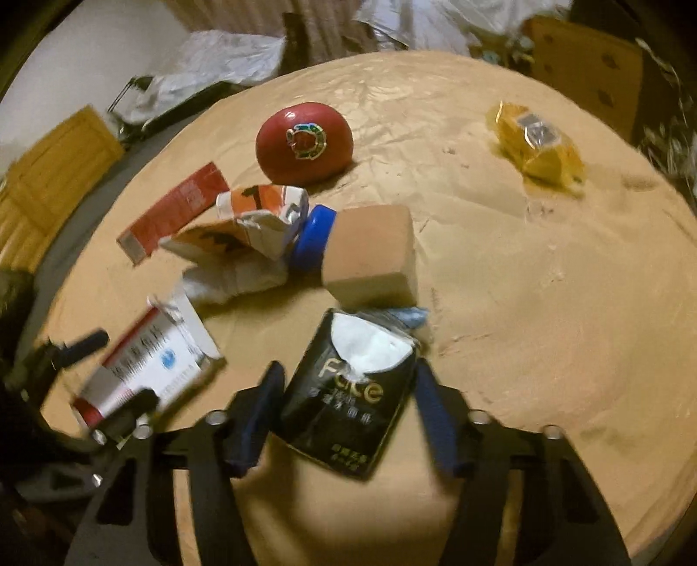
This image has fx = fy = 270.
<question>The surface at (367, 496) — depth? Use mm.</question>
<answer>84 mm or so.</answer>
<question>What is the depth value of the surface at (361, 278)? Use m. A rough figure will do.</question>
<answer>0.09 m, roughly.</answer>
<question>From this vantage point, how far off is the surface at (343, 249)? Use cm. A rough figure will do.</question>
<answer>Depth: 10 cm.</answer>
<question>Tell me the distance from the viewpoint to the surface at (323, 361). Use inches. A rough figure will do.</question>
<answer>It's 4 in away.</answer>
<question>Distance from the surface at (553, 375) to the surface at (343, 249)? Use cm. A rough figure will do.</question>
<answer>That's roughly 11 cm.</answer>
